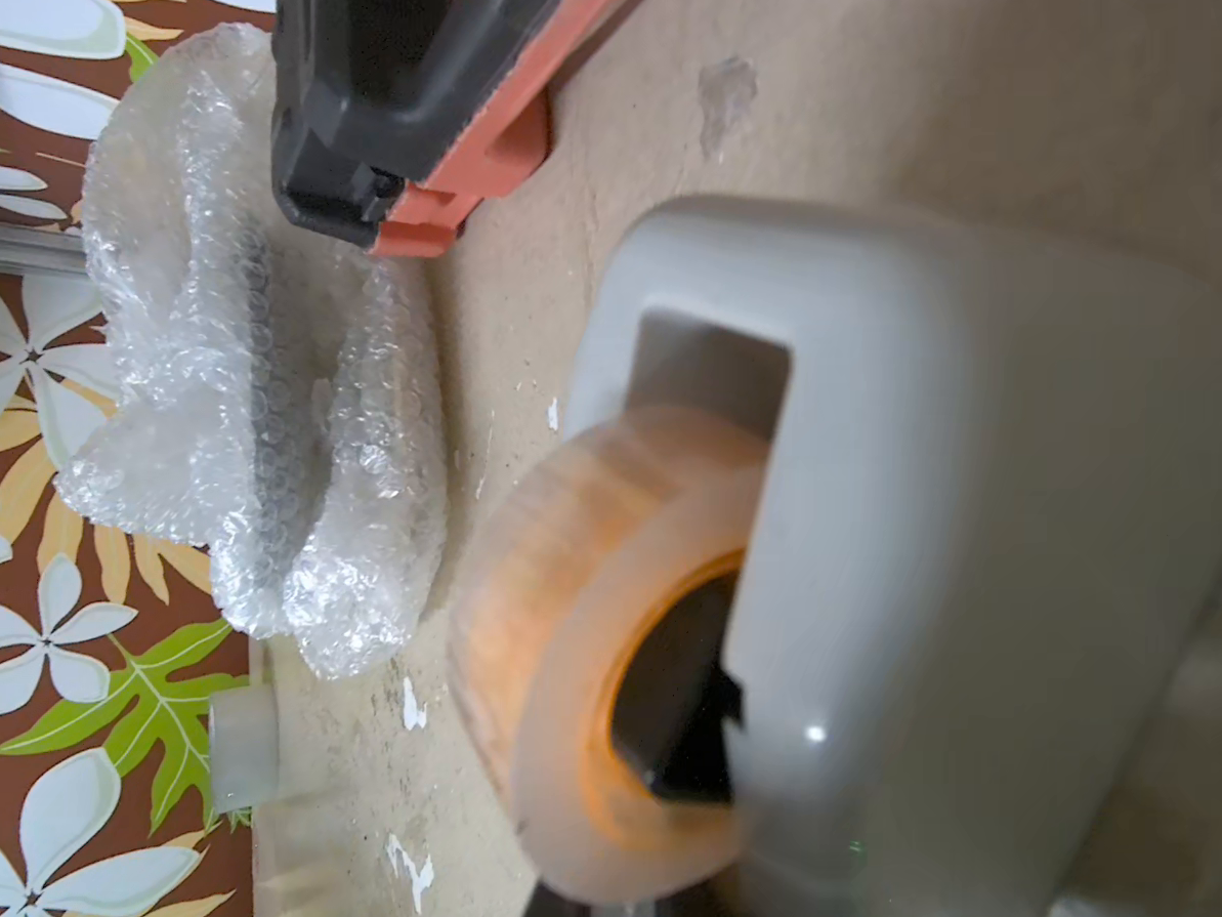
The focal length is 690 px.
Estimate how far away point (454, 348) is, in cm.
25.2
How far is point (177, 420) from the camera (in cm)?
23.7
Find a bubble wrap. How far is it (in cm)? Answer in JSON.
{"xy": [268, 444], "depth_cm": 22.9}
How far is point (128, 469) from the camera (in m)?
0.24
